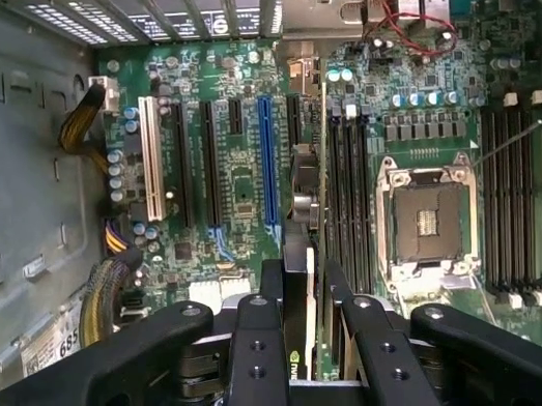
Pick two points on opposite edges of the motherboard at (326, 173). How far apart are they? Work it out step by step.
Actual size ≈ 31.4 cm
Opposite edges: (108, 179), (538, 169)
Size in the image = √((538 - 108)² + (179 - 169)²) = 430 px
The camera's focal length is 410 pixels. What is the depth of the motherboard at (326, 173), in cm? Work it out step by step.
Distance = focal length × actual size / size in the image = 410 × 31.4 / 430 = 29.9 cm
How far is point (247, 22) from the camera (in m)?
0.252
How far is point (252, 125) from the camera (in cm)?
29.3
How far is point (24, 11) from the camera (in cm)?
19.6
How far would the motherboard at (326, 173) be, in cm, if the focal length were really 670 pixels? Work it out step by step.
Distance = focal length × actual size / size in the image = 670 × 31.4 / 430 = 48.9 cm
